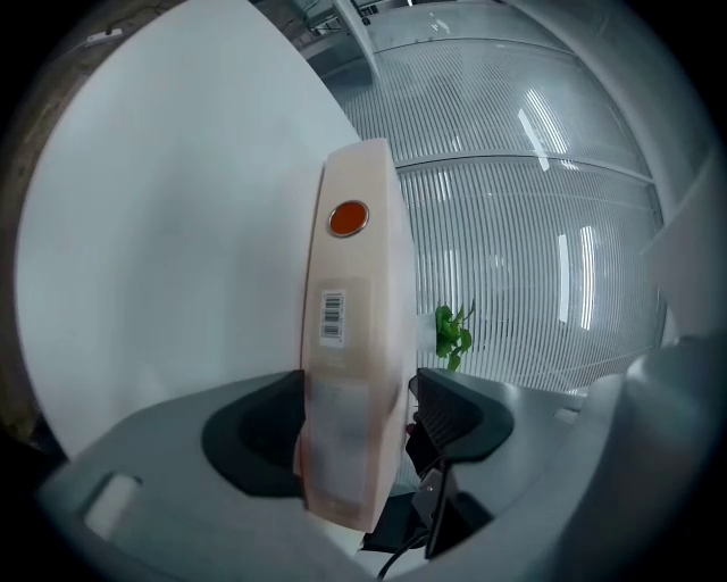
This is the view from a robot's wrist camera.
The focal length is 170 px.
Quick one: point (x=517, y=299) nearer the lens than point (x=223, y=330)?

nope

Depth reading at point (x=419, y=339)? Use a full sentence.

In camera coordinates, point (x=419, y=339) has a depth of 15.6 inches.

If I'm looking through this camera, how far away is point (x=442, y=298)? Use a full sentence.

Point (x=442, y=298) sits 25.3 inches from the camera.

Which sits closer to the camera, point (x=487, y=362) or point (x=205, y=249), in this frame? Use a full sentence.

Of point (x=487, y=362) and point (x=205, y=249), the one in front from the camera's view is point (x=205, y=249).

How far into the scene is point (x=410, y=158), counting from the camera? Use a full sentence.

Measured from the camera, point (x=410, y=158) is 24.5 inches away.

